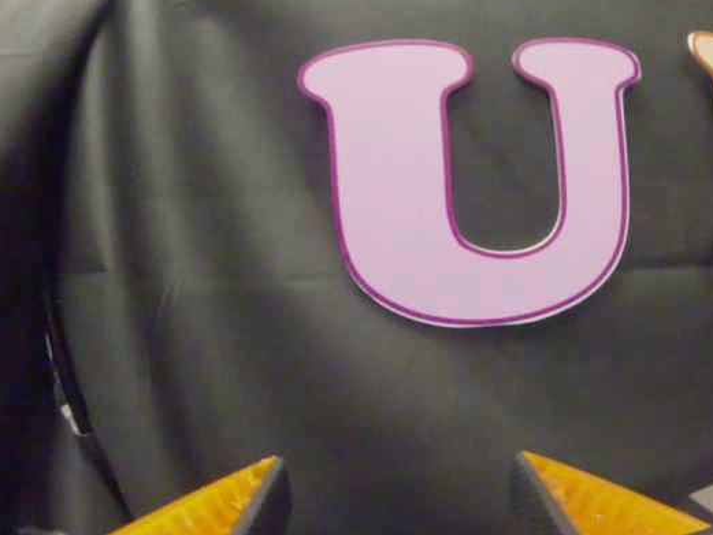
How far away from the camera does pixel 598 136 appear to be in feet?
1.086

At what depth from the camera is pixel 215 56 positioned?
1.209ft

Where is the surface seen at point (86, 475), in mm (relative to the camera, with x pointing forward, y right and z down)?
(343, -279, 232)

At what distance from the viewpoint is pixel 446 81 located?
345mm

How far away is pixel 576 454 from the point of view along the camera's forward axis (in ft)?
1.200

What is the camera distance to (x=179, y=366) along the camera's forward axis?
372 millimetres

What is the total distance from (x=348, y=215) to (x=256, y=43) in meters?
0.213

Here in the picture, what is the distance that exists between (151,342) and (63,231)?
0.470 ft

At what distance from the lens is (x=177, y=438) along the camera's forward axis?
37.3 cm

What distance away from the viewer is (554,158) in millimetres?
344

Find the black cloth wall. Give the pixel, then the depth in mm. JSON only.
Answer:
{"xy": [175, 222], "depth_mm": 369}

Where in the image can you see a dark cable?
[70,385]

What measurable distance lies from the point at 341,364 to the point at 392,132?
0.747ft

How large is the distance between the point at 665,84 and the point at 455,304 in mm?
327

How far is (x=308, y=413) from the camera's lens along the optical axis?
38.0cm

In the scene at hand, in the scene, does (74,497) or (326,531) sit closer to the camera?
(74,497)

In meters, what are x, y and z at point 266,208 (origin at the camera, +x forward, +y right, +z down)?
(0.371, -0.077, -0.057)
